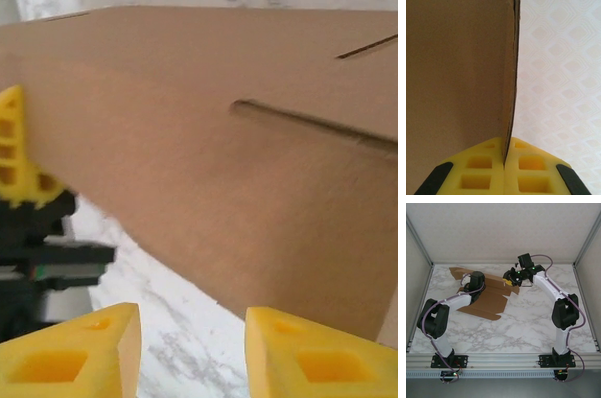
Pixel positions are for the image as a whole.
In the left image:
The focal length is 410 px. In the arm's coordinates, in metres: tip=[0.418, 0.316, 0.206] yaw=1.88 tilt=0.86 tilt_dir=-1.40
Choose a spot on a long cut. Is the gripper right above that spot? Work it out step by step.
Long cut: at (330, 125)
Going straight down, the gripper lands at: (246, 294)
Error right in the picture ~ 0.010 m
Error up in the picture ~ 0.043 m
Picture right, in the arm's axes = (cos(yaw), sin(yaw)) = (cos(1.88), sin(1.88)) = (-0.304, 0.953)
Picture up, in the arm's axes = (-sin(yaw), cos(yaw)) = (-0.953, -0.304)
Move = error right * picture right + error up * picture up = 0.010 * (-0.304, 0.953) + 0.043 * (-0.953, -0.304) = (-0.044, -0.004) m
New position = tip + move = (0.418, 0.316) + (-0.044, -0.004) = (0.374, 0.312) m
Length of the move = sqrt((-0.044)**2 + (-0.004)**2) = 0.044 m
Lined up (within 0.02 m)? 0.044 >= 0.02, so no
